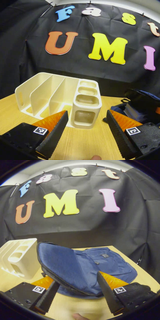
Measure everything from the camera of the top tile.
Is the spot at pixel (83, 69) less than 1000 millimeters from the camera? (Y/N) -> Y.
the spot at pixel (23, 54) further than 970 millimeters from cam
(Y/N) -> N.
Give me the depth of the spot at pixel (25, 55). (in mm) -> 634 millimeters.
